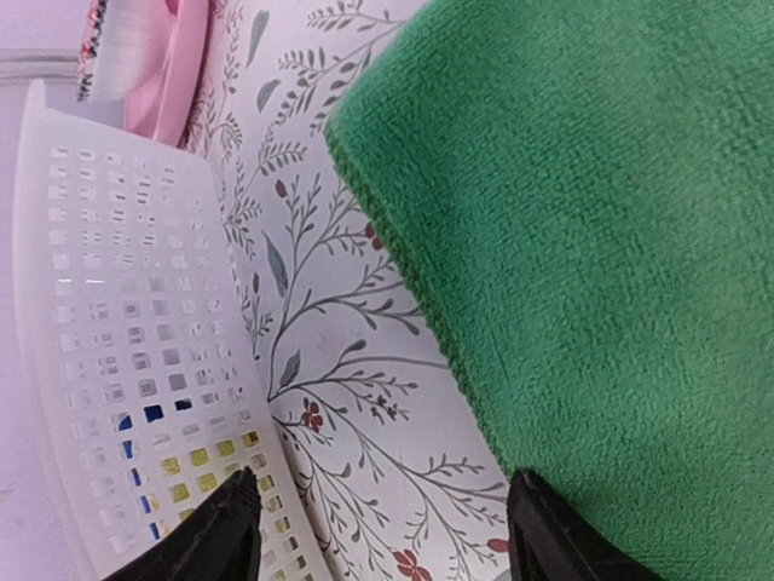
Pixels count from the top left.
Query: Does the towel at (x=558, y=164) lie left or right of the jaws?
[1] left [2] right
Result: [2] right
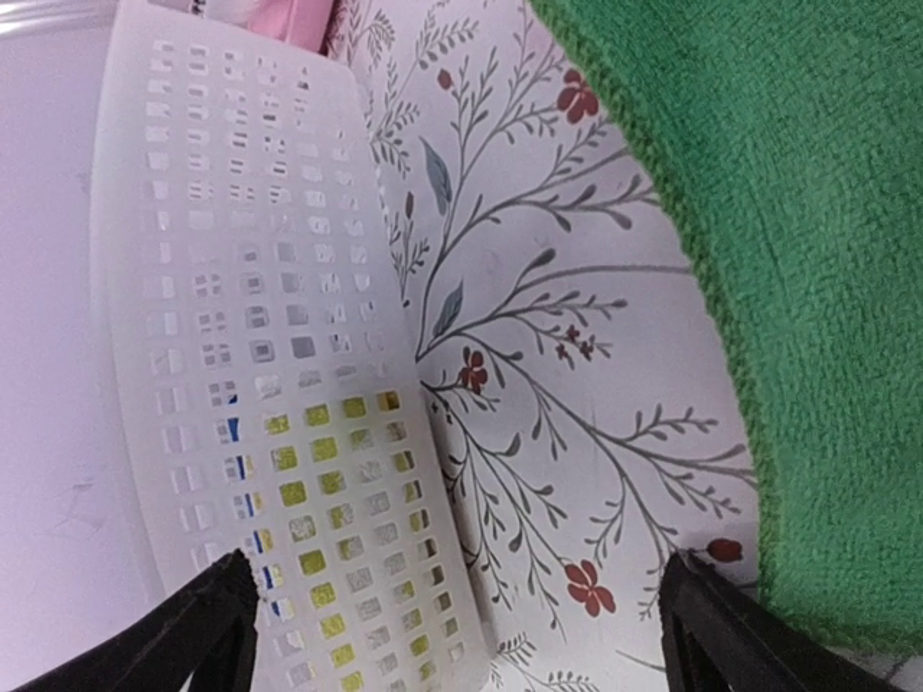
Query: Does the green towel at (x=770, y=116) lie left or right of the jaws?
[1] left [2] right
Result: [2] right
